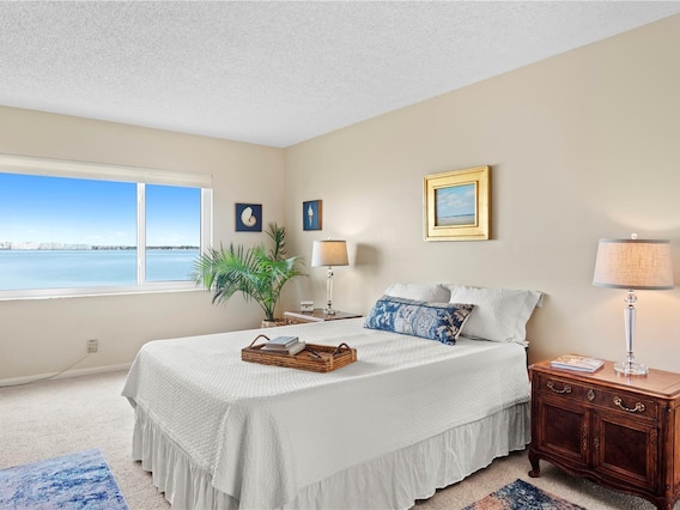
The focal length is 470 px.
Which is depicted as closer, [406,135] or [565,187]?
[565,187]

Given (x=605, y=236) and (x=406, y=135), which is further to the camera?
(x=406, y=135)

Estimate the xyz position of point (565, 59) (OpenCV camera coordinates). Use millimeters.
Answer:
(1445, -1252, 2986)

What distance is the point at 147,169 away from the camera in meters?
5.01

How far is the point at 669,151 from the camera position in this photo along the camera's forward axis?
2.52 m

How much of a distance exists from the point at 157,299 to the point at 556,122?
13.7 feet

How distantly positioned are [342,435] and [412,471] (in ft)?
1.63

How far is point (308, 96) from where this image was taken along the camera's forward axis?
3.89 metres

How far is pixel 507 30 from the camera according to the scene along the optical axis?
2691 millimetres

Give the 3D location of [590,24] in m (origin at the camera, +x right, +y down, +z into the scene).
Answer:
(1.41, -1.29, 2.62)

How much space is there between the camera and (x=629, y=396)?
2.19 meters

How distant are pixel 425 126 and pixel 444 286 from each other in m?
1.37

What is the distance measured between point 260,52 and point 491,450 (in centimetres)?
279

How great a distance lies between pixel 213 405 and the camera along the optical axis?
1.99 meters

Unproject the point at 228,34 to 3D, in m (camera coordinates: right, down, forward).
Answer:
(-0.65, -1.29, 2.78)

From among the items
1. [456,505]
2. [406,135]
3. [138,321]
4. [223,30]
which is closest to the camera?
[456,505]

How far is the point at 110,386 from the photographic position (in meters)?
4.35

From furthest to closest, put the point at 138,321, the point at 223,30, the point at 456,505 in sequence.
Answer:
the point at 138,321 → the point at 223,30 → the point at 456,505

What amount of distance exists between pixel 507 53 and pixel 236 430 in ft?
8.92

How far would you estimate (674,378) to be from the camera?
231cm

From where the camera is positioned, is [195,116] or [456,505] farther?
[195,116]

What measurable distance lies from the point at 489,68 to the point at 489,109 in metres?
0.30

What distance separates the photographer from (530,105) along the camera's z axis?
3186mm
